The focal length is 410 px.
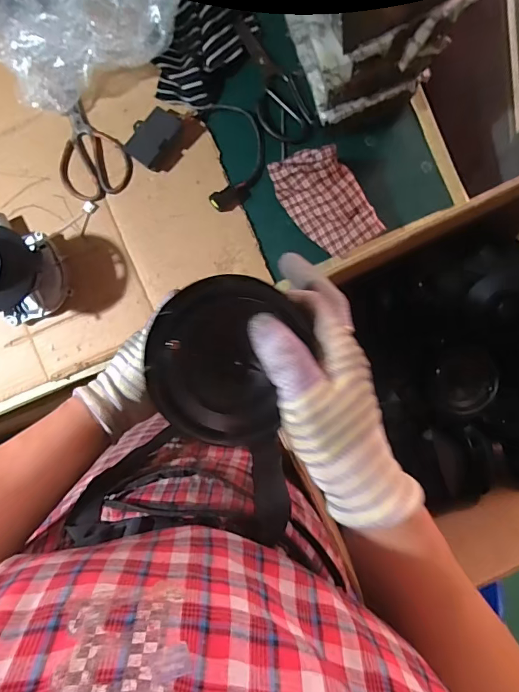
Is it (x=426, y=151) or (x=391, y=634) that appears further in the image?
(x=426, y=151)

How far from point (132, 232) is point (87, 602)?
54.8 centimetres

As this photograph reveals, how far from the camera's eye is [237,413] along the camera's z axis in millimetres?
264

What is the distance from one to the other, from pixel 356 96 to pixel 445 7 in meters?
0.135

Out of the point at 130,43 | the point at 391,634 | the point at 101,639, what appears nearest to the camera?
the point at 101,639

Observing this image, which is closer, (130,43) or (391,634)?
(391,634)

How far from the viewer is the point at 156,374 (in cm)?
24.2

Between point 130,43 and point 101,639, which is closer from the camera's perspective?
point 101,639

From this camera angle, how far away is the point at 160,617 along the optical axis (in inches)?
6.62

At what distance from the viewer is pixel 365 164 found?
63.5 centimetres

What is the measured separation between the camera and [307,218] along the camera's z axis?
60.9 centimetres

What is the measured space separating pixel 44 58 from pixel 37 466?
55.0 cm

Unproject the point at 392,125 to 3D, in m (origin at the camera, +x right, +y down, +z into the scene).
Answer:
(0.205, -0.338, 0.634)

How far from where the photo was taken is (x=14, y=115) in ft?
2.071

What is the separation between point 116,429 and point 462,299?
49.3cm

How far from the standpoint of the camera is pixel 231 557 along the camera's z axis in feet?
0.722

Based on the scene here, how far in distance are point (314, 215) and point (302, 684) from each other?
54.9cm

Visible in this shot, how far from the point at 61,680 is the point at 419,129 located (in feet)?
2.414

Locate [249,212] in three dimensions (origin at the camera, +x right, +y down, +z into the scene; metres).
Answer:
(-0.015, -0.208, 0.641)

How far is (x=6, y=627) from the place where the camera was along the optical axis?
0.160m

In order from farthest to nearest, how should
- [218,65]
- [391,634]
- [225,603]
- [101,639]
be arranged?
[218,65], [391,634], [225,603], [101,639]

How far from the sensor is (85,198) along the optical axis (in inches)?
24.32

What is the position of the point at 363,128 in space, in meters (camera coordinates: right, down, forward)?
(0.158, -0.331, 0.629)
